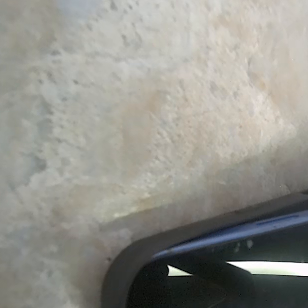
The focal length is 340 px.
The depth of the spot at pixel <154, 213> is 10.3 cm.
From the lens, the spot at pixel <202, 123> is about 11.0 cm away.
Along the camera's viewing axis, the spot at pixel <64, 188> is 8.9 cm out.
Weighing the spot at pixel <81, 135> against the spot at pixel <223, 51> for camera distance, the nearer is the spot at pixel <81, 135>.
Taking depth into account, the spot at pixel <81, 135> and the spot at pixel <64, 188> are 1.3 cm apart.
